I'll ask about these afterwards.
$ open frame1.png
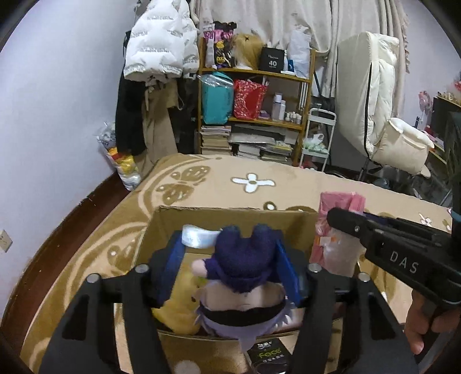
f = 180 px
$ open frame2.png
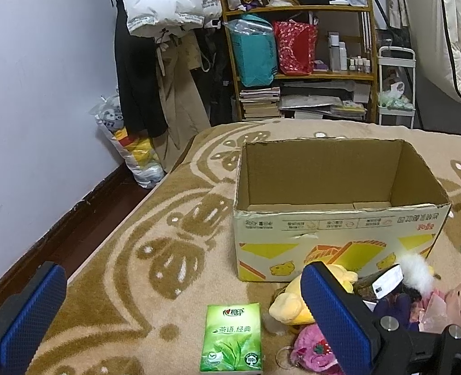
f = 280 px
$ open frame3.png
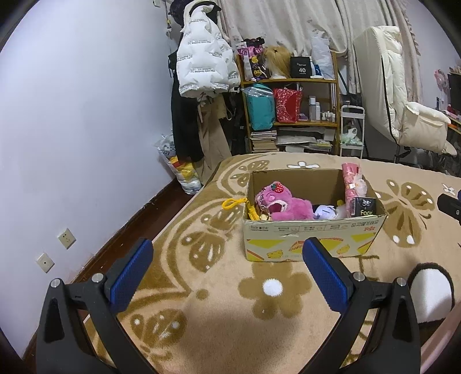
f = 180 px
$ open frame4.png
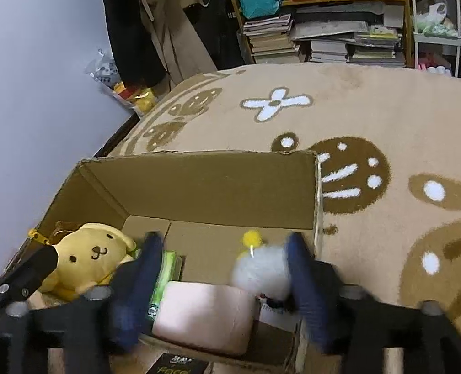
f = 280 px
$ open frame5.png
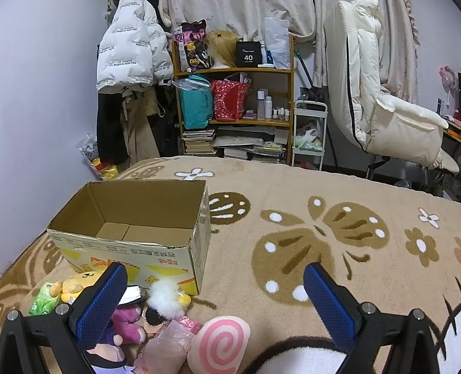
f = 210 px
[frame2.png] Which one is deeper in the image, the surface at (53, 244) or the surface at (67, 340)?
the surface at (53, 244)
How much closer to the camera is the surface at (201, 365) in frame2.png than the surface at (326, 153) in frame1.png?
83.2 centimetres
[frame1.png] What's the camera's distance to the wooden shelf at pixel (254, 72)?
~90.2 centimetres
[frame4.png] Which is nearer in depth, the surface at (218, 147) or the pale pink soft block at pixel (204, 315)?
the pale pink soft block at pixel (204, 315)
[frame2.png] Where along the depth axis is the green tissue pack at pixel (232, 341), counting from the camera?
~22.3 centimetres
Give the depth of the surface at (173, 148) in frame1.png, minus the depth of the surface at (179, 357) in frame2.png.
86.7 centimetres
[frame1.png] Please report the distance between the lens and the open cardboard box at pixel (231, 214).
~21.8 centimetres
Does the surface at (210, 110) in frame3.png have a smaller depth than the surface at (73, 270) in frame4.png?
no
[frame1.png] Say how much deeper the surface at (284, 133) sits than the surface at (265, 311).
~106.2 centimetres
